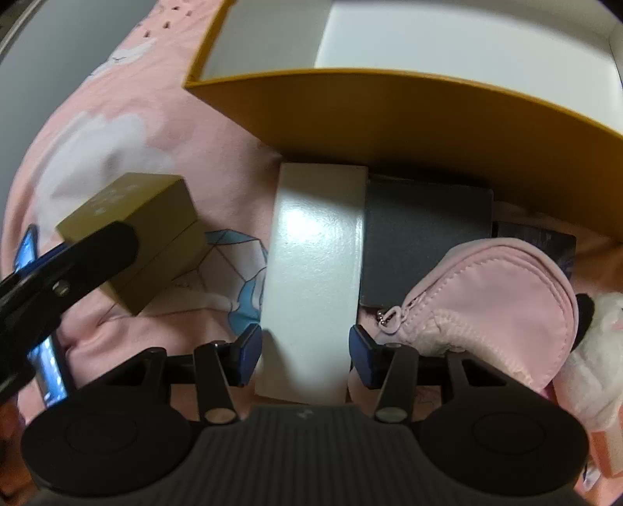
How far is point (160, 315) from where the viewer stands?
0.526 feet

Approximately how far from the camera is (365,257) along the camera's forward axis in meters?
0.150

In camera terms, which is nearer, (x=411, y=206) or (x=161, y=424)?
(x=161, y=424)

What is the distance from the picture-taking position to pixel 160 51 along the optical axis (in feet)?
0.652

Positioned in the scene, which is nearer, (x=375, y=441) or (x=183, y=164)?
(x=375, y=441)

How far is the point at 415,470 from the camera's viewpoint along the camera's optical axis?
0.041 metres

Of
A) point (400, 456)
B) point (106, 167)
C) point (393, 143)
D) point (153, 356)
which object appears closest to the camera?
point (400, 456)

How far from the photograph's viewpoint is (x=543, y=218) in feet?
0.445

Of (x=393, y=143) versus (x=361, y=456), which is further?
(x=393, y=143)

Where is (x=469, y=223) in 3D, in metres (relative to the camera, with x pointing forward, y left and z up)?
(0.130, -0.081, 0.020)

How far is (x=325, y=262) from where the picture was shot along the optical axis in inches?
6.18

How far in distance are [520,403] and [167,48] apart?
1.104 feet

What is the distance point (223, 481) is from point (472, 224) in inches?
5.69

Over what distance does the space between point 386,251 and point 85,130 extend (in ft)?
0.785

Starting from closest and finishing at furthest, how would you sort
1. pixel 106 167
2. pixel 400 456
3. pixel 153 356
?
pixel 400 456, pixel 153 356, pixel 106 167

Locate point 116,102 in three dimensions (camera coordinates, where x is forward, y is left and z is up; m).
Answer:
(0.168, 0.150, 0.127)

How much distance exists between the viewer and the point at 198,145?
0.175m

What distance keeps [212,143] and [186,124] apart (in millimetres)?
25

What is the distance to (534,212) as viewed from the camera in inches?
5.43

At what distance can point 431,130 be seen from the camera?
0.101 meters

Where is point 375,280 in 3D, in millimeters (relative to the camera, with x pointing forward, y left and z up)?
(147, -35, -8)

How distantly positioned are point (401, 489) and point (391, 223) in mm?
127

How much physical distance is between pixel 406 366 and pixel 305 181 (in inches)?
4.73
